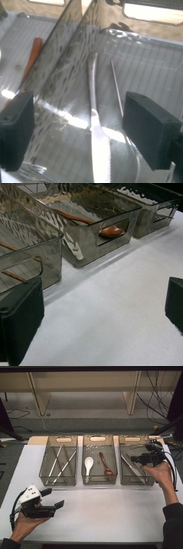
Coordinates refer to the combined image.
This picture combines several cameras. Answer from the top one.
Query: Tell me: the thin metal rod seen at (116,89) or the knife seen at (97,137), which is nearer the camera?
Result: I'd say the knife.
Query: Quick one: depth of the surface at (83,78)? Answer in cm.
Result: Roughly 26 cm from the viewpoint.
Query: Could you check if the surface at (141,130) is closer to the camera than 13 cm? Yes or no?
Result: yes
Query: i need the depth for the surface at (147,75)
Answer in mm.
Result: 260 mm.
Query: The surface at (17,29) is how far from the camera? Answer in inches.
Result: Close to 12 in.
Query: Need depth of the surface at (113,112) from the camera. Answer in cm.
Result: I'd say 23 cm.
